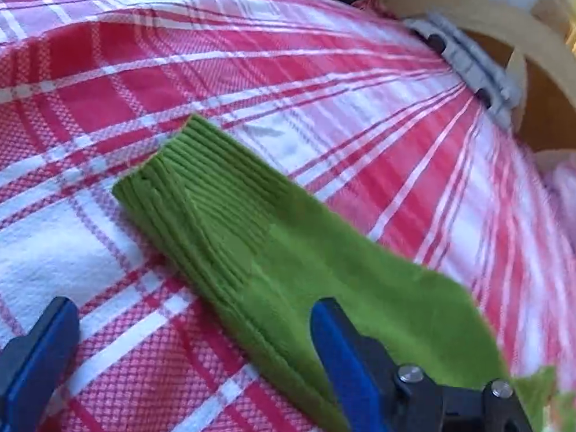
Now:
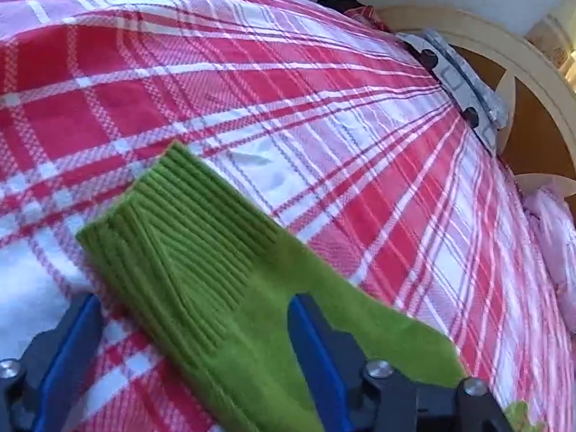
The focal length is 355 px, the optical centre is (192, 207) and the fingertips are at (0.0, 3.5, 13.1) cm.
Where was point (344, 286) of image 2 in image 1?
[361, 241]
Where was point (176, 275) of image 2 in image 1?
[205, 224]
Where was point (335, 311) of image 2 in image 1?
[354, 259]
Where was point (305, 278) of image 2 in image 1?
[323, 232]
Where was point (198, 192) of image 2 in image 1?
[220, 156]
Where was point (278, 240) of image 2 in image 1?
[296, 198]
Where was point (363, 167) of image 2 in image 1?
[374, 140]
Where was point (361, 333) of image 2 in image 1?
[380, 284]
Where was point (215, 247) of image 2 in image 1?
[237, 202]
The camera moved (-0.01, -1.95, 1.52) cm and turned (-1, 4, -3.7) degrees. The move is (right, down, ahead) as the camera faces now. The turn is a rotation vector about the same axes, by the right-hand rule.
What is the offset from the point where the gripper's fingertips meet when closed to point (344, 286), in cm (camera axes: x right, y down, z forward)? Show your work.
In image 1: (361, 241)
Lens distortion: too large to triangulate
Depth ≈ 15.5 cm
Right of the camera ≈ 7.2 cm
Down from the camera ≈ 3.8 cm
Offset = (right, down, depth) − fingertips = (7.2, 3.8, 15.5) − (0.0, 3.5, 13.1) = (7.2, 0.3, 2.4) cm
Between the fingers? no
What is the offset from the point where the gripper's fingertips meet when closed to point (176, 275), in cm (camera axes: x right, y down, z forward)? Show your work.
In image 1: (205, 224)
Lens distortion: small
Without the rotation = (205, 224) rotated by (1, -4, 3.7) degrees = (179, 218)
Shift in y = 218 − 275 = -57 px
Pixels from centre = 218 − 207 = 11 px
Depth = (focal length × move down − pixels from centre × move ahead) / shift = (355 × (-1.95) − 11 × 1.52) / (-57) = (-692.25 − 16.72) / (-57) = -708.97 / (-57) = 12.4 cm
Right of the camera = (x − centre x) × depth / focal length = (176 − 192) × 12.4 / 355 = -0.6 cm
Down from the camera = (y − centre y) × depth / focal length = (275 − 207) × 12.4 / 355 = 2.4 cm
Offset = (right, down, depth) − fingertips = (-0.6, 2.4, 12.4) − (0.0, 3.5, 13.1) = (-0.6, -1.1, -0.7) cm
Between the fingers? maybe
